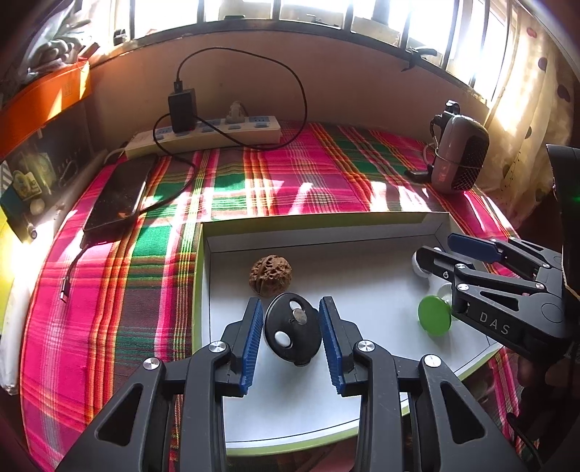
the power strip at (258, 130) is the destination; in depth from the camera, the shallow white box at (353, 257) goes farther
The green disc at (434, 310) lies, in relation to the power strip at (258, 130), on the right side of it in the image.
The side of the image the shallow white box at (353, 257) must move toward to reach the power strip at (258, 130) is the left.
